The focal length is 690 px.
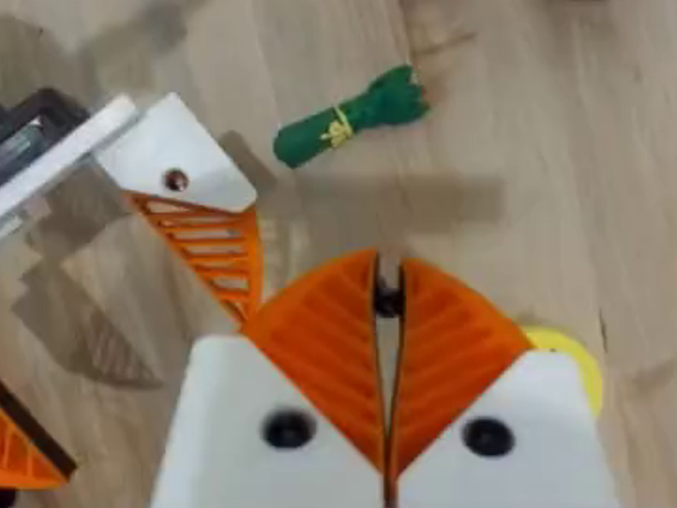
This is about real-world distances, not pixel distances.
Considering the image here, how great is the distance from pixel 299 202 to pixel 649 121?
0.796ft

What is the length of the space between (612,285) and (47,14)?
0.41 meters

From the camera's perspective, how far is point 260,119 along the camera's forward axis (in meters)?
0.44

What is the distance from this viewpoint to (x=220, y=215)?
11.28 inches

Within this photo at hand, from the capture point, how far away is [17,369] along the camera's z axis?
0.45 meters

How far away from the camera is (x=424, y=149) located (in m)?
0.45

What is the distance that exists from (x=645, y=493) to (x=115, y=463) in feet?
1.20

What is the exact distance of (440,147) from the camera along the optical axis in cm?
45.2

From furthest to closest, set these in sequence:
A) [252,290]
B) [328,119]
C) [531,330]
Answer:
[531,330] → [328,119] → [252,290]

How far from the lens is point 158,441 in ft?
1.50

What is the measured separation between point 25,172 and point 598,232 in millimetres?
358

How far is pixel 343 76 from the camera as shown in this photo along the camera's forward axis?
445mm

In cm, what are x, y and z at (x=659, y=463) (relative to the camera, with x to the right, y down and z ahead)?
(22.8, 14.9, 47.8)

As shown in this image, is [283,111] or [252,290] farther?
[283,111]

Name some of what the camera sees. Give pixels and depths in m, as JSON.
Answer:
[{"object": "vegetable", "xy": [352, 113], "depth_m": 0.429}]

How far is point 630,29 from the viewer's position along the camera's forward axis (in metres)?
0.45

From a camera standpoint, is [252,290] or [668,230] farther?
[668,230]

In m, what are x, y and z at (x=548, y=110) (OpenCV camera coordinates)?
(0.140, -0.096, 0.454)
